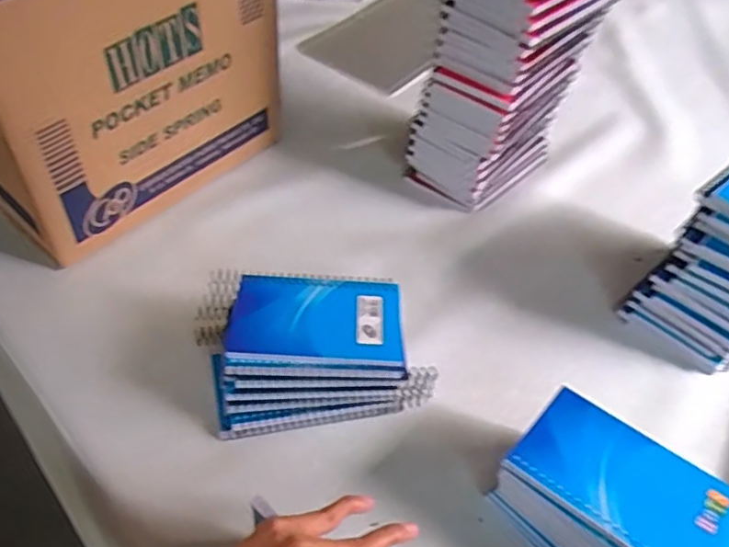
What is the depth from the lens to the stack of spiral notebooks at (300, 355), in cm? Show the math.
Edges: (212, 372), (437, 372)
Physical size parallel to the image plane ~ 18.4 cm
Apparent size = 437 - 212 = 225 px
Focal length ~ 610 px
Distance = focal length * physical size / apparent size = 610 * 18.4 / 225 = 49.9 cm
